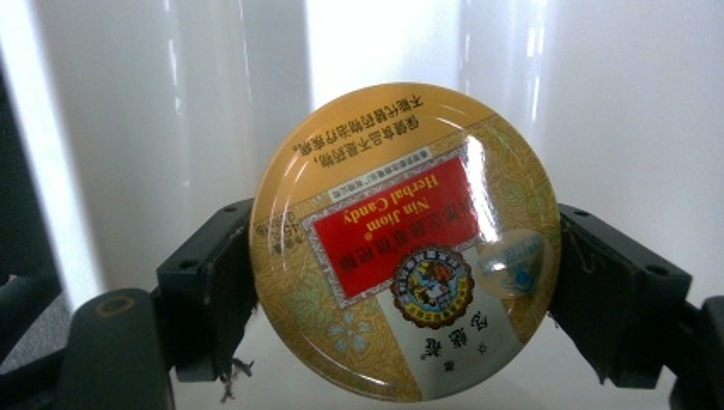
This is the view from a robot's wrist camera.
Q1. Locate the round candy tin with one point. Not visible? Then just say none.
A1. [403, 243]

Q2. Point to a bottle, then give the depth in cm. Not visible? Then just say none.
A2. none

